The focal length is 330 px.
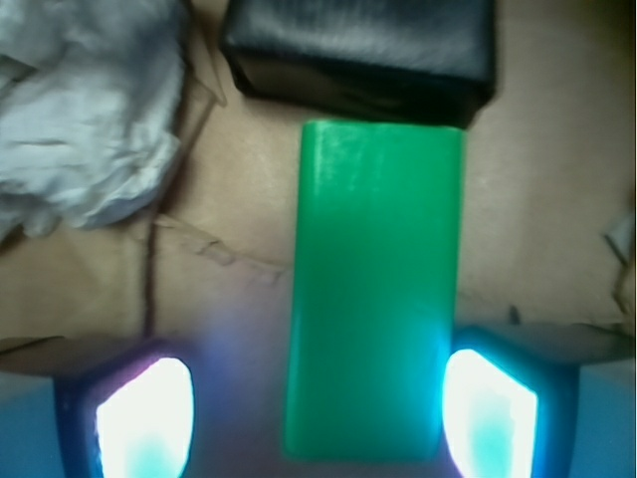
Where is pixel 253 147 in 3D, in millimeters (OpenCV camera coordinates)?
(-13, -24, 83)

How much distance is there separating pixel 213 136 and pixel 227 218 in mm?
21

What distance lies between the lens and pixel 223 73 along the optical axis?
0.083 m

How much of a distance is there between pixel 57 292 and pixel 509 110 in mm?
127

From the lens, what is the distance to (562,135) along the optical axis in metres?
0.079

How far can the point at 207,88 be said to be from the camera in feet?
0.271

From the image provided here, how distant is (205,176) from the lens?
8.3cm

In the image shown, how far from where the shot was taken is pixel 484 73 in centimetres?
6.1

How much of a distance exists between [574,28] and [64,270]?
0.153m

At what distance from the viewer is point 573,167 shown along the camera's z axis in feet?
0.260

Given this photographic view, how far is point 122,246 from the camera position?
8.3 cm

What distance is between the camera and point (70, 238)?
0.271 feet

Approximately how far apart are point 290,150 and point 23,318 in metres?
0.084

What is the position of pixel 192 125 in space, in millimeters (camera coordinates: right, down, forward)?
(-28, -30, 83)

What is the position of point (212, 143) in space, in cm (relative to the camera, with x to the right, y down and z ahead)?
(-2.3, -2.5, 8.3)

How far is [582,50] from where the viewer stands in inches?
3.11

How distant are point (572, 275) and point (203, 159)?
100mm
